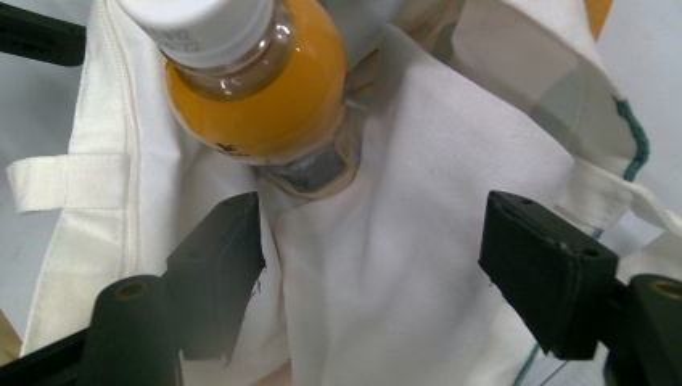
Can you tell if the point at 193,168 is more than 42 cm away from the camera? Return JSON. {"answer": false}
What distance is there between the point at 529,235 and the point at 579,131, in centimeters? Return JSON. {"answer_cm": 9.4}
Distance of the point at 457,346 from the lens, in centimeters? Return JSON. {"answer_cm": 13.9}
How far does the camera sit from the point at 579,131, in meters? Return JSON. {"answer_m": 0.142}
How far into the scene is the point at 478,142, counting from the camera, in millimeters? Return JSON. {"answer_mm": 116}
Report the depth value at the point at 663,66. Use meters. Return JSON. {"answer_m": 0.216}
